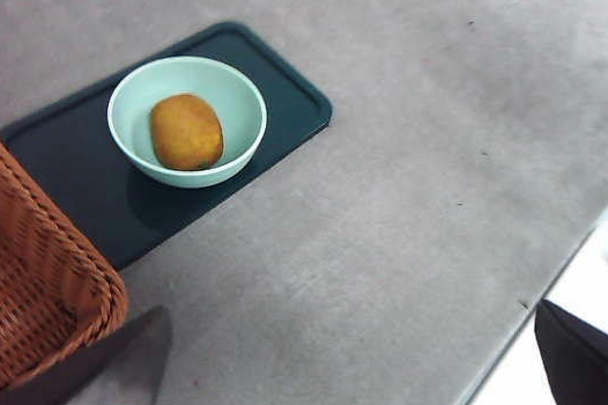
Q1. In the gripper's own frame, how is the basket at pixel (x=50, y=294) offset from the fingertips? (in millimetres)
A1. left: 216, down: 127, forward: 219

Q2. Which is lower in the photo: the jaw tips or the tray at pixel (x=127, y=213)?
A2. the jaw tips

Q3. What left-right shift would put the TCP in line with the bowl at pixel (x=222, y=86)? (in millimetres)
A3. left: 119

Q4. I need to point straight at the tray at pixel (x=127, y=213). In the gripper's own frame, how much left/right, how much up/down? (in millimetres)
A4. left: 186, down: 95

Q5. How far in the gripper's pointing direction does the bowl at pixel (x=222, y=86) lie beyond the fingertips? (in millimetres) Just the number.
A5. 365

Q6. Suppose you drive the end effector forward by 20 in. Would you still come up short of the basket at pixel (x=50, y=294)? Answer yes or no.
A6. no

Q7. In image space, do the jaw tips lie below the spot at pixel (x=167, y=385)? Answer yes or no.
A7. no

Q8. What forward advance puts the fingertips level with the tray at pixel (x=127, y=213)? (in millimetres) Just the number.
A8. 290

